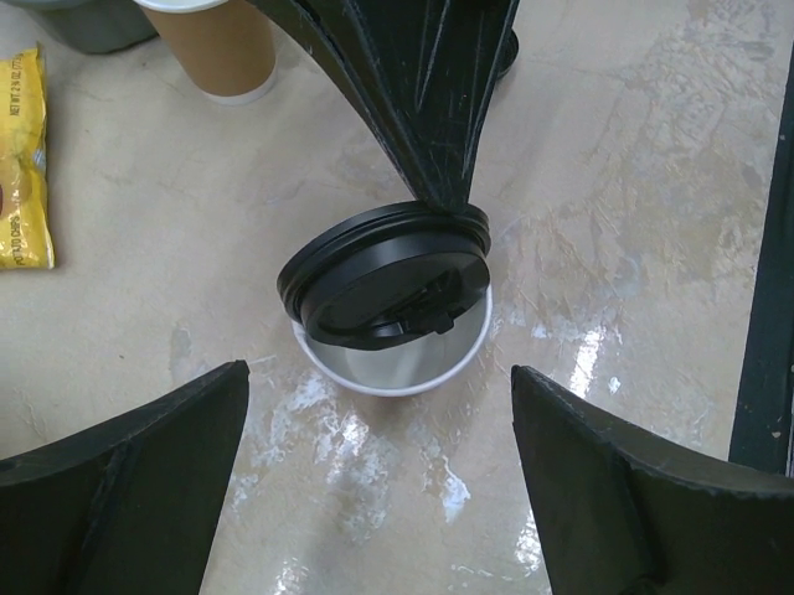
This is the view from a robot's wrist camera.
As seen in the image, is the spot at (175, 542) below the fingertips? Yes.
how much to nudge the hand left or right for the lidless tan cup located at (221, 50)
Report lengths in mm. 112 mm to the left, roughly.
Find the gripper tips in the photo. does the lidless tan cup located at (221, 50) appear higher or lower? In the photo, the lidless tan cup located at (221, 50) appears higher than the gripper tips.
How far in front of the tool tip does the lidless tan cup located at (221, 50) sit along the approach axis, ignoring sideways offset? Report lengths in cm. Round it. 26 cm or so.
